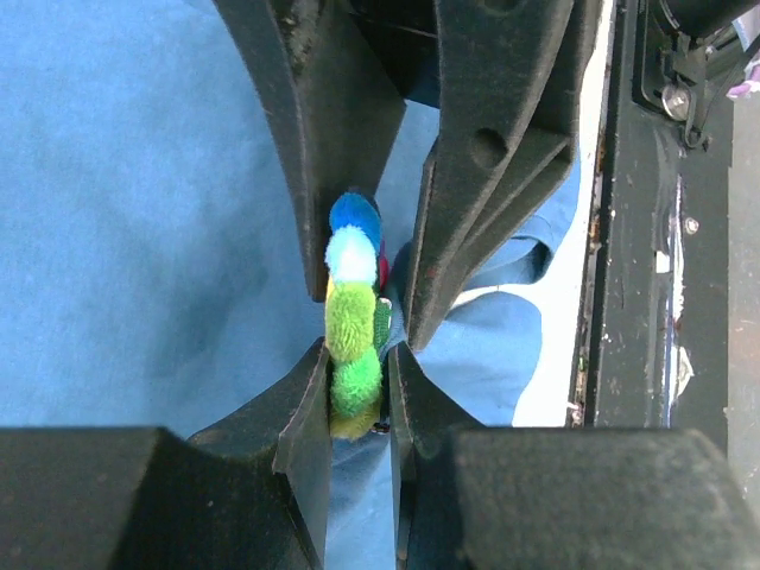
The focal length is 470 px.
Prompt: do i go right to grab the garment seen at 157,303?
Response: nope

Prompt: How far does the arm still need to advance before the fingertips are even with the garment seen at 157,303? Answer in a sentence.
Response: Measured along the approach axis, the fingertips are short of the garment seen at 157,303 by 1.6 inches.

